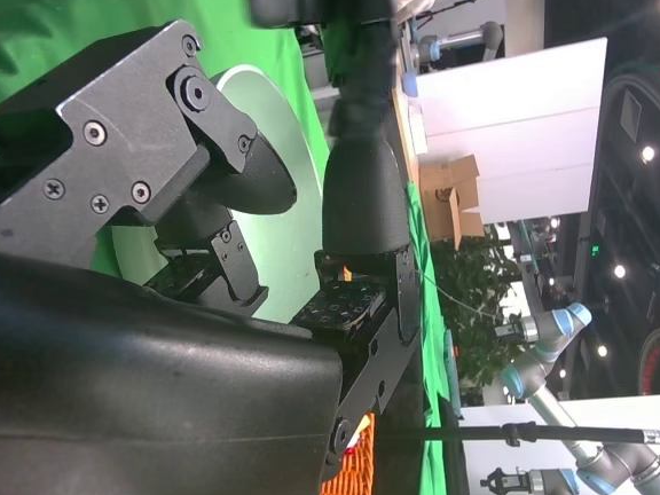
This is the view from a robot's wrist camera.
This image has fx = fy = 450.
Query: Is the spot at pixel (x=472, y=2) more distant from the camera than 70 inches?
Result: yes
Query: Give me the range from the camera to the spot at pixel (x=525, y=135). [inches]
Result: about 87.5 inches
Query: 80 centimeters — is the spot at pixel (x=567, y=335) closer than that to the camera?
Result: no
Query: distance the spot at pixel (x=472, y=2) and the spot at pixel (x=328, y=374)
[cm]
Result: about 428.4 centimeters
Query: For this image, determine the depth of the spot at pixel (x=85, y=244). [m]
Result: about 0.064 meters
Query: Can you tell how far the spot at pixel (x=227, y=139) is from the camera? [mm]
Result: about 89 millimeters
